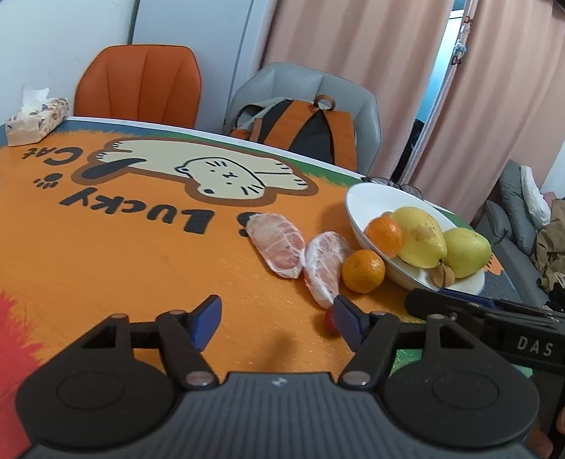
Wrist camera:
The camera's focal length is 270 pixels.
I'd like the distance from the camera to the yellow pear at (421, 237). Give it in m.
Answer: ~0.249 m
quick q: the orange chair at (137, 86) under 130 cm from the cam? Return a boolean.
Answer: true
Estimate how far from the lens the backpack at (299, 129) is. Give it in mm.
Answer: ~685 mm
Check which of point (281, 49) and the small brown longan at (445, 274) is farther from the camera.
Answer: point (281, 49)
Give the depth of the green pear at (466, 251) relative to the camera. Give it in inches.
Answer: ~10.0 in
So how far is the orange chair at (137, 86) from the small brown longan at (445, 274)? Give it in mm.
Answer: ~1051 mm
